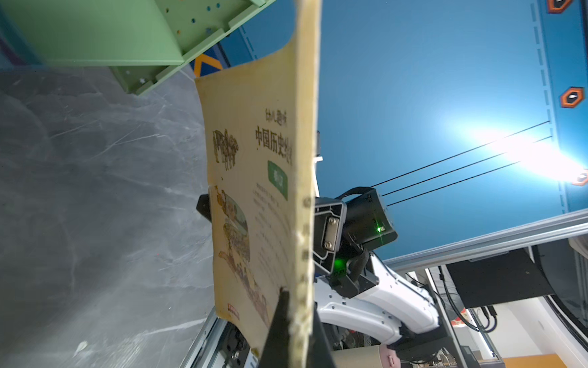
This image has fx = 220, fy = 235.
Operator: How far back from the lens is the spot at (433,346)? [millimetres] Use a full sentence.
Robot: The depth of the spot at (433,346) is 400 millimeters.
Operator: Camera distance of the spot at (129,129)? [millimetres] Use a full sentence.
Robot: The z-distance from the camera to the spot at (129,129) is 369 millimeters.
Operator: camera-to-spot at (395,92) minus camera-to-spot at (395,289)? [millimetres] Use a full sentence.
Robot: Subtracting the depth of the spot at (395,289) from that of the spot at (395,92) gives 186 millimeters.
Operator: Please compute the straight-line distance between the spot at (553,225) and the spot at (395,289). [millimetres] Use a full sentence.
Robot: The vector from the spot at (553,225) to the spot at (395,289) has a length of 554 millimeters.
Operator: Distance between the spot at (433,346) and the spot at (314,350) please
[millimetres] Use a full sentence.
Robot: As the crow flies, the spot at (433,346) to the spot at (314,350) is 465 millimeters.
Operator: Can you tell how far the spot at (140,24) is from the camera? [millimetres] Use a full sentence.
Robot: In this image, the depth of the spot at (140,24) is roughly 291 millimeters.
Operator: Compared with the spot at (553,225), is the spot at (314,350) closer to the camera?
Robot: Yes
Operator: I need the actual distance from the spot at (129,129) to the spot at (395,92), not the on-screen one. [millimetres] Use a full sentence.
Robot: Measured in 3D, the distance from the spot at (129,129) to the spot at (395,92) is 574 millimeters.
